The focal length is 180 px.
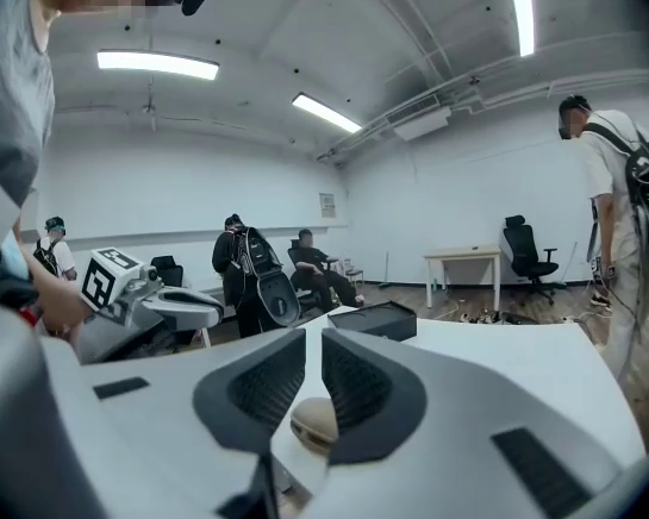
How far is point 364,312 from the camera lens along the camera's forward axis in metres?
0.58

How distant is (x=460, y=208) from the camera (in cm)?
252.5

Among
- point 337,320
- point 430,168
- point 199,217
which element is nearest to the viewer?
point 337,320

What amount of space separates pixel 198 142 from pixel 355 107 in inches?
100.65

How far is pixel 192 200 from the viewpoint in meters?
2.02

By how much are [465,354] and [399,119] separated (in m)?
3.05

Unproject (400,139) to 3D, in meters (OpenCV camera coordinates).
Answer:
(1.516, -2.266, 2.922)

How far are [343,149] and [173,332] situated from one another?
3797 millimetres

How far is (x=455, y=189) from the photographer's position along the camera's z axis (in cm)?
251.2

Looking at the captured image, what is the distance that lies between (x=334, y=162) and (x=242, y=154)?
218.1 centimetres

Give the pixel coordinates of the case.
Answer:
(312,423)

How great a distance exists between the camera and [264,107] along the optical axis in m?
1.98

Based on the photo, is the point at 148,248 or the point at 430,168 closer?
the point at 148,248

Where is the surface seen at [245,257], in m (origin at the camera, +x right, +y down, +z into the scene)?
(-0.575, -0.006, 1.253)

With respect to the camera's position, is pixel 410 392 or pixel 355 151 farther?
pixel 355 151

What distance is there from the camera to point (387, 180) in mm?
3318

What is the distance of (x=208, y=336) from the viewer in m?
1.99

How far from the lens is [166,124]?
1.51 m
